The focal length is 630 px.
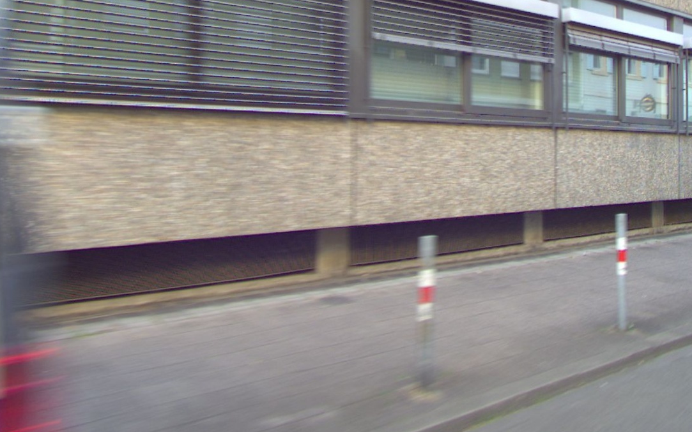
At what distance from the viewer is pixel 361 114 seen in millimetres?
6462

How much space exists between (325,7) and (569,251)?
4.85 meters

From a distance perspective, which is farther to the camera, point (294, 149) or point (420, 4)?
point (420, 4)

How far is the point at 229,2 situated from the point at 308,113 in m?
1.26

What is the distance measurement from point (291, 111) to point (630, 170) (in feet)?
20.0

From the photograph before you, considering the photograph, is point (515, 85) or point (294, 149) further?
point (515, 85)

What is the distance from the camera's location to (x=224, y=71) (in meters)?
5.80

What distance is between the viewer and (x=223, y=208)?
5727mm

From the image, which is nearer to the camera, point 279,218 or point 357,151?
point 279,218

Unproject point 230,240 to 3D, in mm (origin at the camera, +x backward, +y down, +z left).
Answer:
(-6234, 222, 1119)

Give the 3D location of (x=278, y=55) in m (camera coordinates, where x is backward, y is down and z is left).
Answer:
(-5.90, -1.46, 0.64)

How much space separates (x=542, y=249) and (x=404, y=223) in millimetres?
2516

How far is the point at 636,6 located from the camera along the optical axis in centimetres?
959

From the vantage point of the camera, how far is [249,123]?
19.0 ft

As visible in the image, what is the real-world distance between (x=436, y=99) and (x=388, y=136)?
0.89m

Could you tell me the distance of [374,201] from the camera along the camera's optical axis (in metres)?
6.73

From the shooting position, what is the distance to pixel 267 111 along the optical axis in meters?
5.89

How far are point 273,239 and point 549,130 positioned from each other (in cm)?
417

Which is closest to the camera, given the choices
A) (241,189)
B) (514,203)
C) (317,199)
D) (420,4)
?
(241,189)

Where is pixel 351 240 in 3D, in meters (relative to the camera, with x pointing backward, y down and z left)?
(-7.11, 0.26, -0.06)

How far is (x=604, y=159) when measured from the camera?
30.2ft

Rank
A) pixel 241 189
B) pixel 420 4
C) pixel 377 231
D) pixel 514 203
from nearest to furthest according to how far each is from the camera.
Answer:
pixel 241 189, pixel 420 4, pixel 377 231, pixel 514 203

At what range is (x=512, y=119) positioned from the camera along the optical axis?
7.84m
